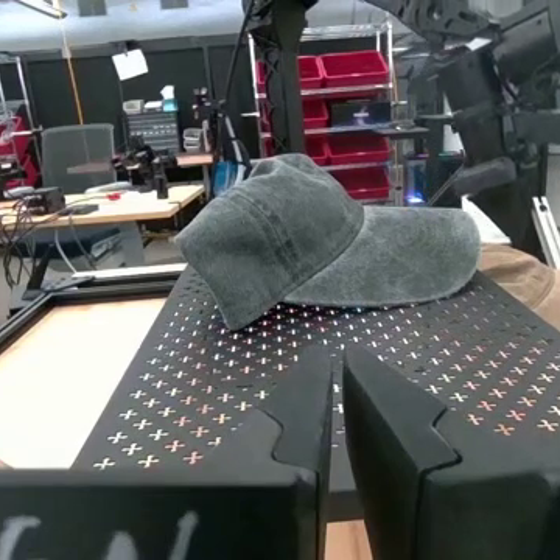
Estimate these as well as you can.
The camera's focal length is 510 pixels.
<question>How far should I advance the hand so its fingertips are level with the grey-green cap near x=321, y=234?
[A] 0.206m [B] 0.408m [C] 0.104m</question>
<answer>A</answer>
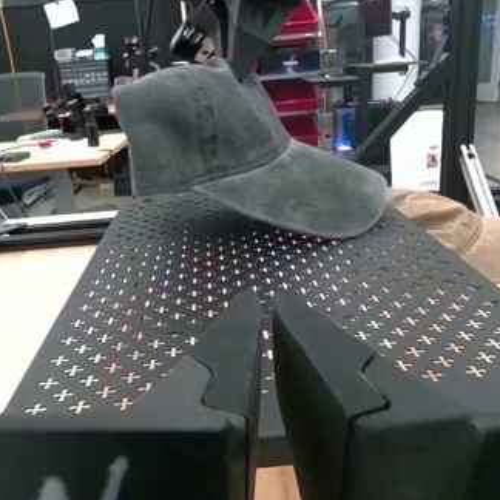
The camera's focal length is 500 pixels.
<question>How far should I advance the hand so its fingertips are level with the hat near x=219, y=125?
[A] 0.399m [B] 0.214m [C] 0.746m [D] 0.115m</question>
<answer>B</answer>
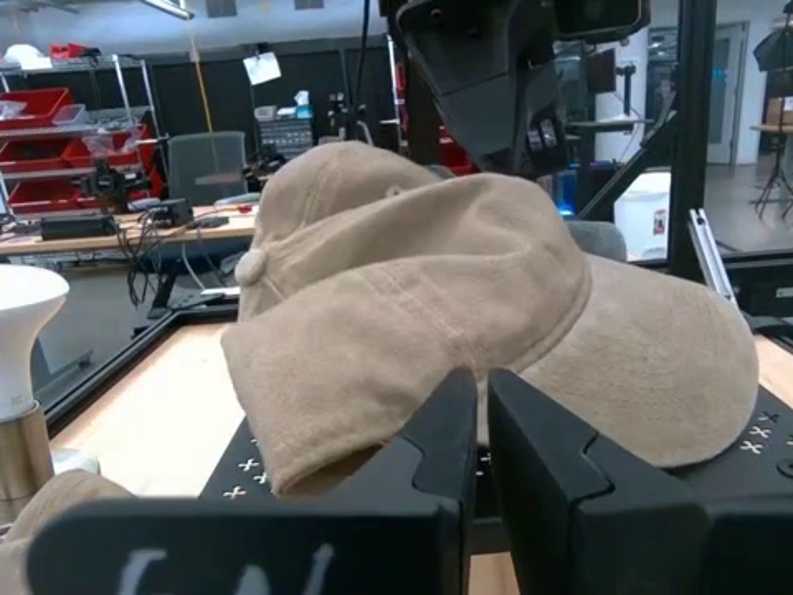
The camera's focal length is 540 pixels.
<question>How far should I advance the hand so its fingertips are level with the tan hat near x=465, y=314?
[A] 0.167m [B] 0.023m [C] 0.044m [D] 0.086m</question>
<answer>C</answer>
